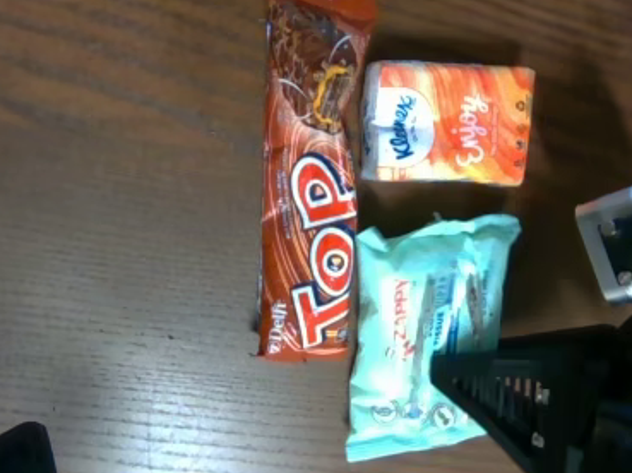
Top chocolate bar (x, y):
(310, 191)
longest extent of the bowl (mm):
Can't see any bowl
longest extent of the orange Kleenex pack (mm):
75
viewer distance to the mint-green tissue pack (mm):
261
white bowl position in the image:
Not found
